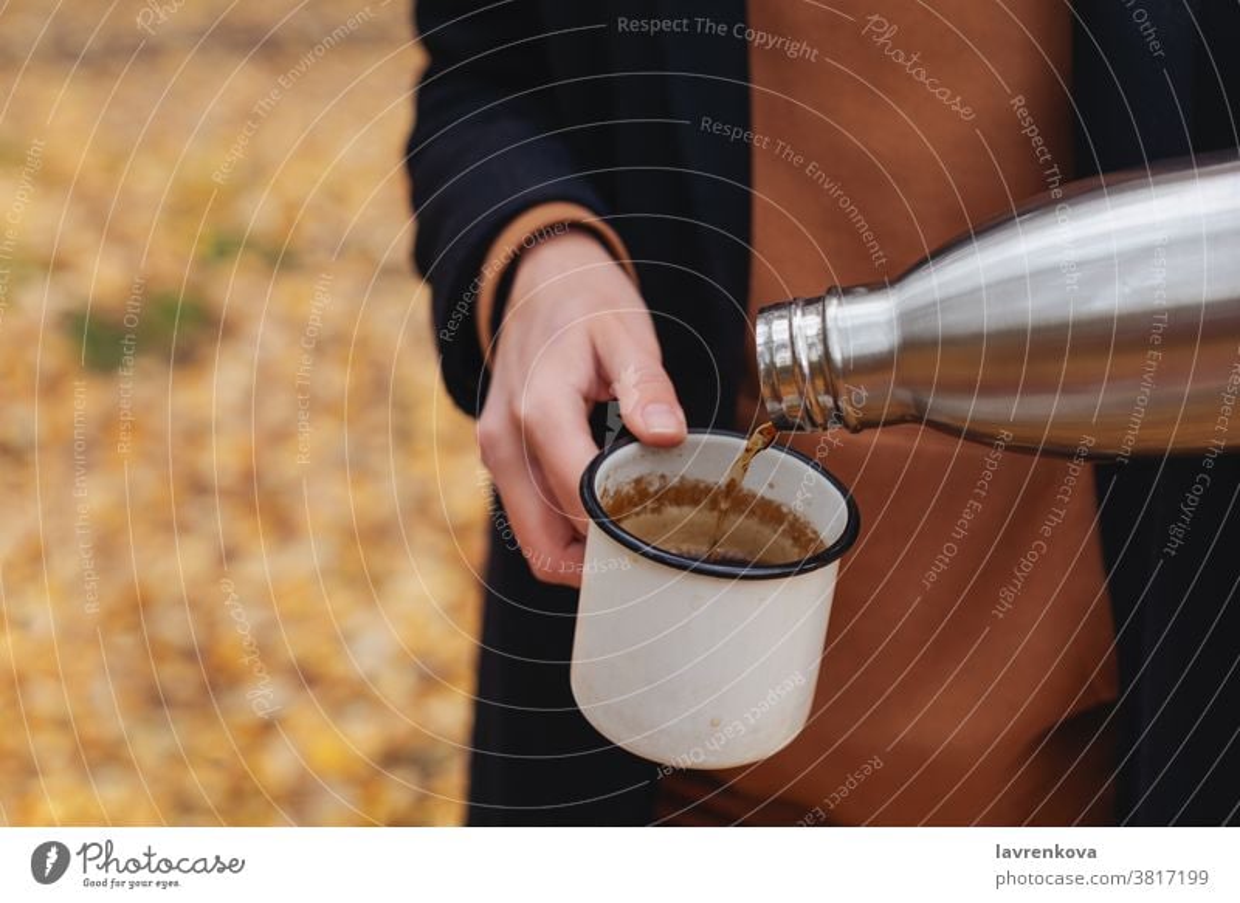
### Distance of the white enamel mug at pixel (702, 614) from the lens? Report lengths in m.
About 0.555 m from the camera.

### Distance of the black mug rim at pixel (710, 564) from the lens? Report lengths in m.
About 0.545 m from the camera.

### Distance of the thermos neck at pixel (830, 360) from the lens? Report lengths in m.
About 0.540 m from the camera.

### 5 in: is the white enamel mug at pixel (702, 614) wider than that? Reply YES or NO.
NO

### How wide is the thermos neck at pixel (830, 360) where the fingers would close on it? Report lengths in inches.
Probably around 1.9 in.

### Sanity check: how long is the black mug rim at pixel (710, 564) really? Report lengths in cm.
8.1 cm end to end.

